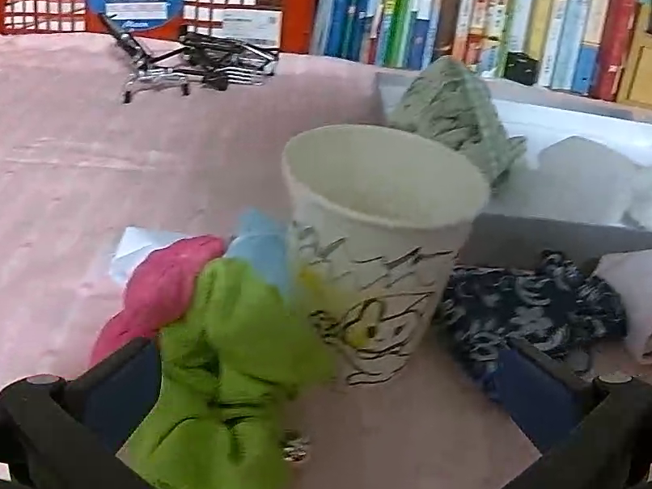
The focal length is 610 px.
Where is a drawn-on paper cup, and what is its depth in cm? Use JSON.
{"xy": [378, 249], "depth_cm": 19.6}
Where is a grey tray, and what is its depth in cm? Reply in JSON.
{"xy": [564, 200], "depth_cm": 33.3}
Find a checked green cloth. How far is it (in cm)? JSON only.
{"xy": [455, 120], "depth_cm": 36.7}
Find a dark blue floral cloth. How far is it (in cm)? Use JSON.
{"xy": [523, 318], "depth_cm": 24.9}
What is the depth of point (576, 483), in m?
0.065
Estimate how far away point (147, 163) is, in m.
0.383
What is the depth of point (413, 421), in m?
0.229
